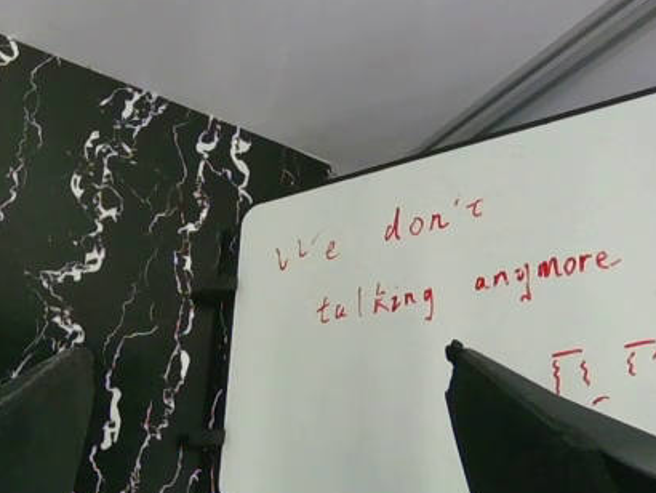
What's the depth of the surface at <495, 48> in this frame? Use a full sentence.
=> The surface at <495, 48> appears at a camera distance of 594 mm.
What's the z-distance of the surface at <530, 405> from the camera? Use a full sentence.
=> The z-distance from the camera to the surface at <530, 405> is 106 mm.
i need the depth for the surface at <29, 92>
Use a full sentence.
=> The distance from the camera to the surface at <29, 92> is 585 mm.
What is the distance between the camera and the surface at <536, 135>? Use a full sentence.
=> Along the camera's viewing axis, the surface at <536, 135> is 519 mm out.
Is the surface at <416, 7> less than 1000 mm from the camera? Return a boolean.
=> True
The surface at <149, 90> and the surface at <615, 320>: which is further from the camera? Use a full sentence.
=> In this photo, of the surface at <149, 90> and the surface at <615, 320>, the more distant one is the surface at <149, 90>.
